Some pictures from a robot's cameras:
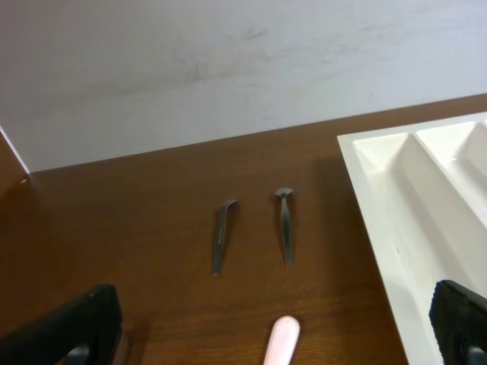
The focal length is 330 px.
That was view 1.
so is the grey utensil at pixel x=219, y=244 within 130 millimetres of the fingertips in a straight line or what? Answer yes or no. no
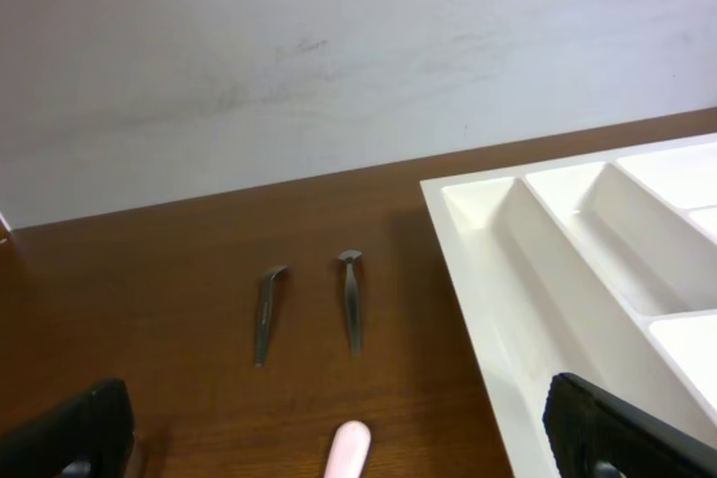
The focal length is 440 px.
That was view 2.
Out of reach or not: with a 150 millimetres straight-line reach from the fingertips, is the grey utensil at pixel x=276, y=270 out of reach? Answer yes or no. yes
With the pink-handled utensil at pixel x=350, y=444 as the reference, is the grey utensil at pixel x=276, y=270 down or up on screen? up
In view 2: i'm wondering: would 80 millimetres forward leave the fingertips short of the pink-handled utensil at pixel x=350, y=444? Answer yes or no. yes
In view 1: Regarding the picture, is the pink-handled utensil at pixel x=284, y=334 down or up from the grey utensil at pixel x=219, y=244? down
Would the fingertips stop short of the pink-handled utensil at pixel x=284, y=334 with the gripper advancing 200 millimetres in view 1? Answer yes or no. no
